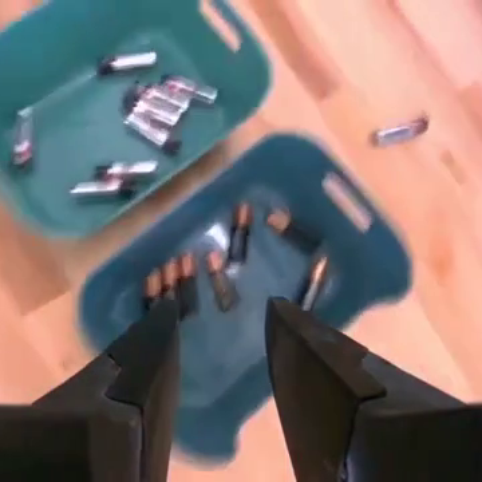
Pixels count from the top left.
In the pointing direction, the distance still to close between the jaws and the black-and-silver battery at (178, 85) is 292 mm.
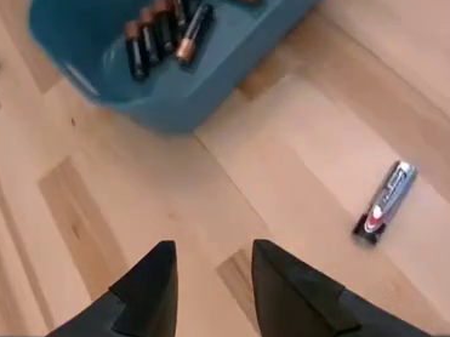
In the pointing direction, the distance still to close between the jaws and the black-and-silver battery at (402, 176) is 112 mm.
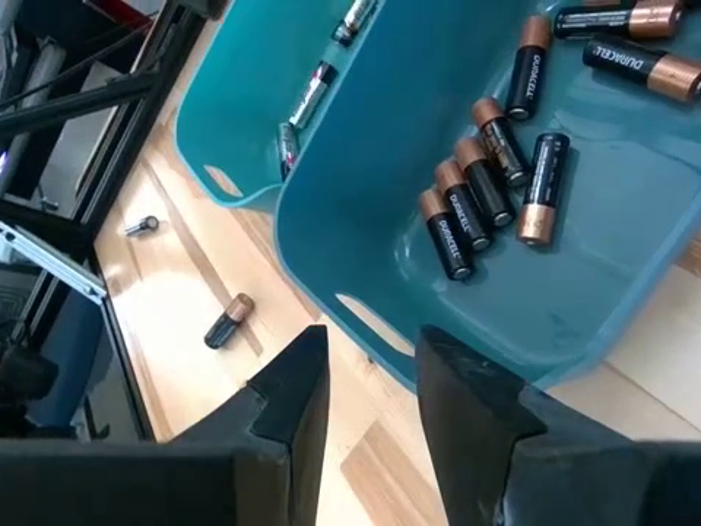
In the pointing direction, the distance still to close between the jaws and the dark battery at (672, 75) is 98 mm.
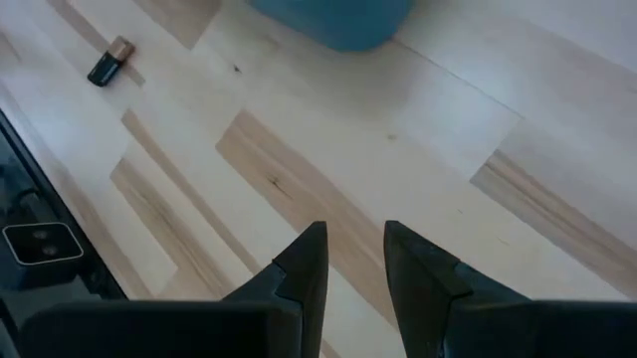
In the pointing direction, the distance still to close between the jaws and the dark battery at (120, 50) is 206 mm.
